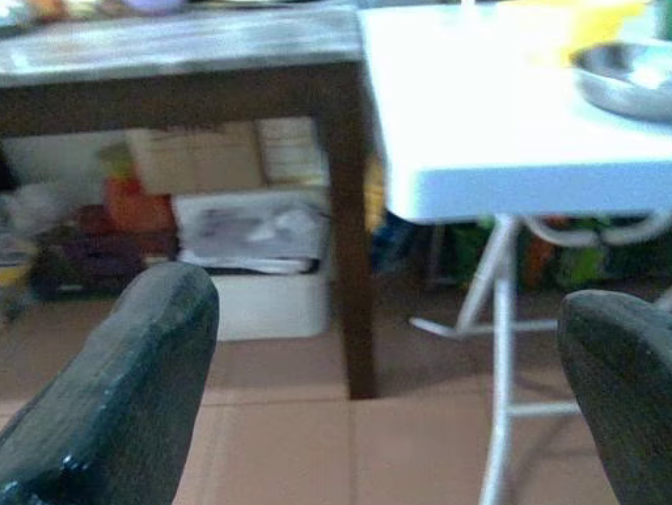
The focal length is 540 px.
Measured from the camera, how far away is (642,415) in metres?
0.07

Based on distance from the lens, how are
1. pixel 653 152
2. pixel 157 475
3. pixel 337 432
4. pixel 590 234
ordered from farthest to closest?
1. pixel 337 432
2. pixel 590 234
3. pixel 653 152
4. pixel 157 475

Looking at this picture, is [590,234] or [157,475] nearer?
[157,475]

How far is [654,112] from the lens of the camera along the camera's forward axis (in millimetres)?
375

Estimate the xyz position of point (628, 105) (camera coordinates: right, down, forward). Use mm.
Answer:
(215, -108, 385)

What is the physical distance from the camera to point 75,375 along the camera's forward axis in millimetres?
65

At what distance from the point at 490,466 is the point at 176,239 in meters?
0.94

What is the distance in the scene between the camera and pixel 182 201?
1309 millimetres

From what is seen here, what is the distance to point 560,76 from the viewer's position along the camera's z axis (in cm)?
48.3

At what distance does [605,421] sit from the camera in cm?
8.4

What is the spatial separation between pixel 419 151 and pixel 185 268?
0.28 meters

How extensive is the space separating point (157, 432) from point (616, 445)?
0.07 meters

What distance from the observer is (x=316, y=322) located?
123.1 cm

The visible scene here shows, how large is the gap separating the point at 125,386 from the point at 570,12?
53.9 cm

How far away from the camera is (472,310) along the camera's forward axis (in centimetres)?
94.8

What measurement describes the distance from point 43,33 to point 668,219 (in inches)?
43.16

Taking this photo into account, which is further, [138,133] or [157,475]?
[138,133]

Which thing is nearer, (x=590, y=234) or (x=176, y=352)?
(x=176, y=352)

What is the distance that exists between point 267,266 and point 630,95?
0.82 m

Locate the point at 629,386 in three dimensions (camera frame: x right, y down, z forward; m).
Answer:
(0.044, 0.020, 0.077)

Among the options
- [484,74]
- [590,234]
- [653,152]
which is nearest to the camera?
[653,152]

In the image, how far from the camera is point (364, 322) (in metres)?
0.98

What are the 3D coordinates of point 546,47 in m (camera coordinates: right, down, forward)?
(0.207, -0.201, 0.520)
